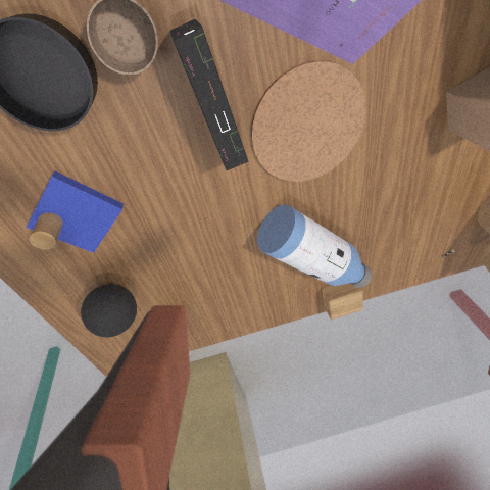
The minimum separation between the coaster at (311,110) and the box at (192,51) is 12 mm.
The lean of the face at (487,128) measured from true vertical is 2°.
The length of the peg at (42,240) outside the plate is 27 mm.
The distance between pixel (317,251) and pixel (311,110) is 130 mm.
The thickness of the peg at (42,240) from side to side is 19 mm.
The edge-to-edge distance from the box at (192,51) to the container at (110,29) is 9 mm.
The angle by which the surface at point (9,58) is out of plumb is 90°.
